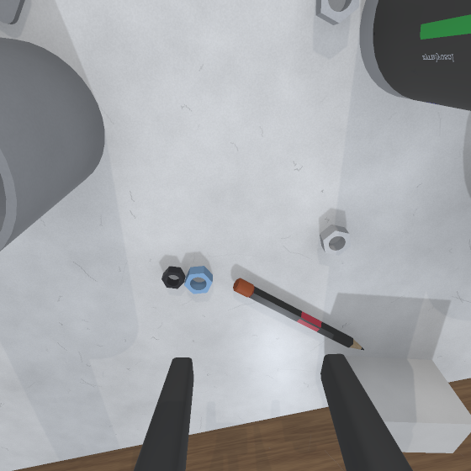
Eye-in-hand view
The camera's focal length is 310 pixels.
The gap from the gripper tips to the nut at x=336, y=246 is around 10.8 cm.
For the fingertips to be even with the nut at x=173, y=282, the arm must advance 9.1 cm.
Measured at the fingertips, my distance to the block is 17.8 cm.
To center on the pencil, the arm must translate right.
